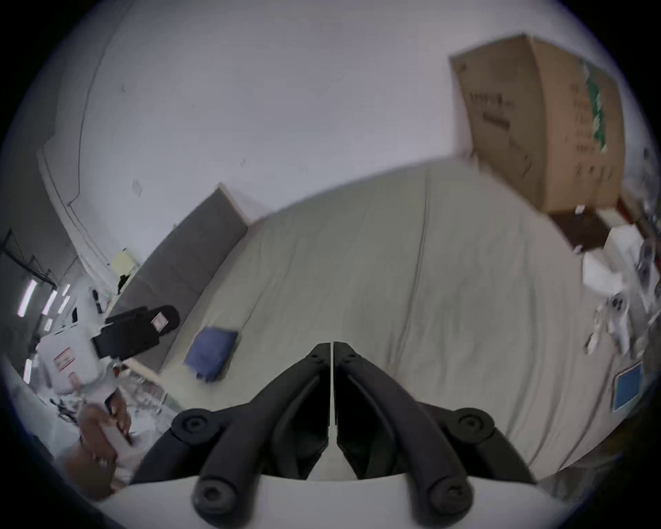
Depth check: is the spot at (337, 190) in front of the spot at (494, 192) from the camera's point of view? Answer yes or no. Answer: no
Depth check: is the spot at (415, 221) in front of the spot at (291, 349) from the camera's point of view? Answer yes or no. Answer: no
Depth check: is the spot at (185, 374) in front of the spot at (217, 220) from the camera's point of view? Answer yes or no. Answer: yes
